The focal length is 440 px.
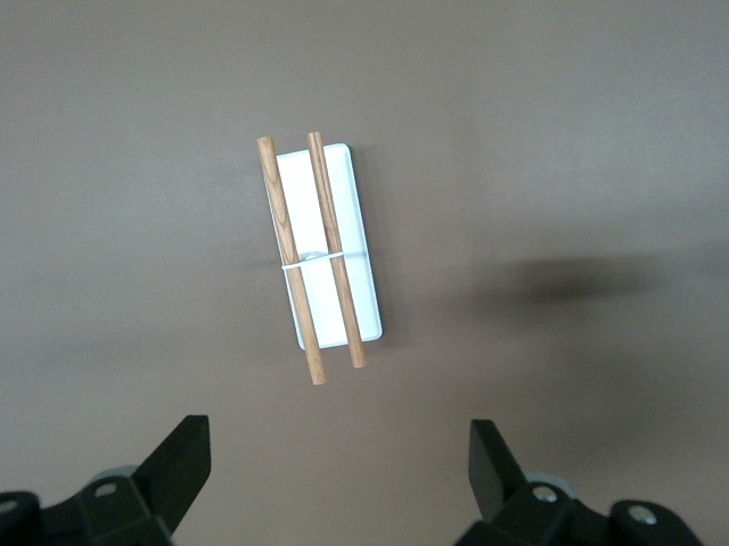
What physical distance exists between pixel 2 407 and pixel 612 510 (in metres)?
0.742

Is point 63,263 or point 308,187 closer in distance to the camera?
point 308,187

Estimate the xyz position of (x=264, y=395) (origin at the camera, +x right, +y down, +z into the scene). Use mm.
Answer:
(-135, 154, 576)

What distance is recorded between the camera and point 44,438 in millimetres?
594

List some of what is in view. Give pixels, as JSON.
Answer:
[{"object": "rack", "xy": [342, 228]}]

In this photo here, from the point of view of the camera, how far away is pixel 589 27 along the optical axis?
498 mm

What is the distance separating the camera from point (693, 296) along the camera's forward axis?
0.538m

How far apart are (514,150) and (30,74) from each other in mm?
584

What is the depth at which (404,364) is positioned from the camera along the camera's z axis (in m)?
0.564

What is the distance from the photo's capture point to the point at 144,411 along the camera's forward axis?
58.4cm

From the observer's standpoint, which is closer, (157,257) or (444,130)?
(444,130)

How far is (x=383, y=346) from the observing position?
22.09 inches

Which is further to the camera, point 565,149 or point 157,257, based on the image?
point 157,257

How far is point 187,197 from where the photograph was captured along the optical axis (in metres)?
0.540

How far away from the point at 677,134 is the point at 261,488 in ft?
2.248

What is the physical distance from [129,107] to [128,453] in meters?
0.450

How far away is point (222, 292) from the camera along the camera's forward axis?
1.829 ft

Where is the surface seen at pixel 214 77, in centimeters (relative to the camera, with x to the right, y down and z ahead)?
(-18.1, -23.7, 51.8)
